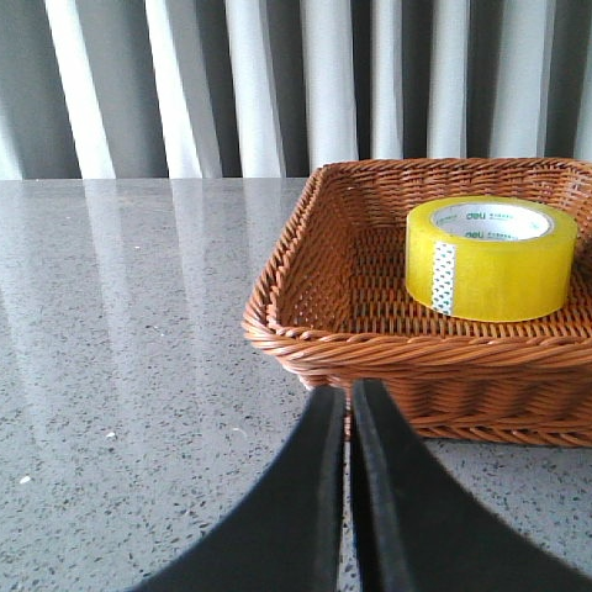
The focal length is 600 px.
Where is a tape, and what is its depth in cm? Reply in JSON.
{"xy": [492, 257], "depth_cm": 36.4}
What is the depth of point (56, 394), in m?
0.341
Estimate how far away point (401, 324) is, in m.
0.385
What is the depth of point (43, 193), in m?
0.718
